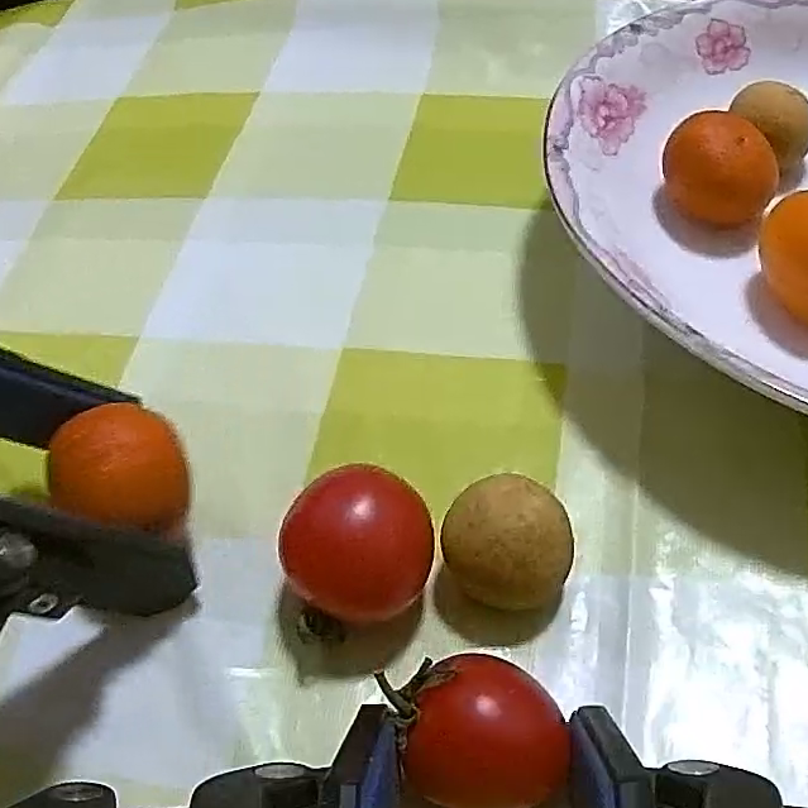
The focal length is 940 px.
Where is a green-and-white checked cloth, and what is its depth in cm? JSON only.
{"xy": [264, 208], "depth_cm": 25.8}
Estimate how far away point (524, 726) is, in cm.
14.1
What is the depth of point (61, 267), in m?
0.249
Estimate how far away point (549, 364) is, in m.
0.222
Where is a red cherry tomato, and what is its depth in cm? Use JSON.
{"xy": [355, 545], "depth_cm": 17.0}
